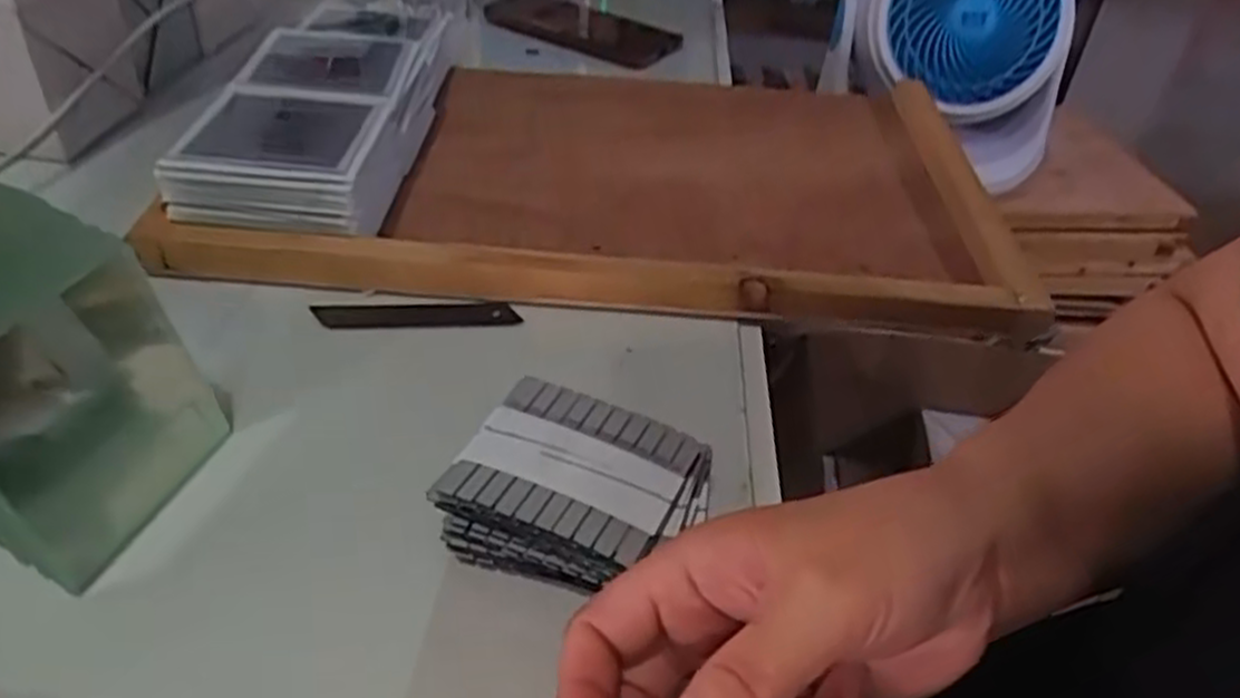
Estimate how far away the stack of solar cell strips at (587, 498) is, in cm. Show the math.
Opposite edges: (471, 439), (704, 519)
Actual size ≈ 9.9 cm
Size in the image = √((704 - 471)² + (519 - 439)²) = 246 px
Focal length ≈ 890 px
Distance = focal length · actual size / size in the image = 890 · 9.9 / 246 = 35.8 cm
